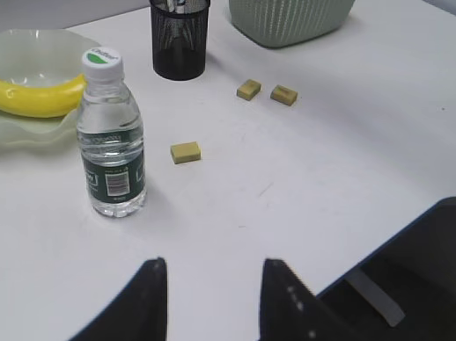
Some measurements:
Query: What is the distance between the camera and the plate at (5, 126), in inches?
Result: ~18.1 inches
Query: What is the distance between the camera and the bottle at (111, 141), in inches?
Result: ~14.5 inches
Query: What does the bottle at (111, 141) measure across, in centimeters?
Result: ~5.7 centimeters
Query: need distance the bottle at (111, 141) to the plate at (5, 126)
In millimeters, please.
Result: ~161 millimeters
